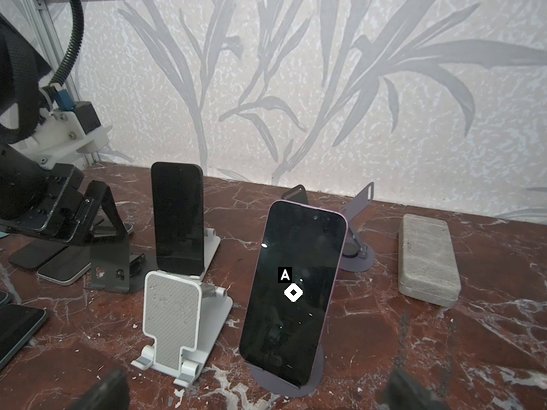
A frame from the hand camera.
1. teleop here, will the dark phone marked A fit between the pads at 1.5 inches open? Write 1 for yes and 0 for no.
0
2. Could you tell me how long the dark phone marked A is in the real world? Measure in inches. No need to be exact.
6 inches
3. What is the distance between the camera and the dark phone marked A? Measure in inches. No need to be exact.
9 inches
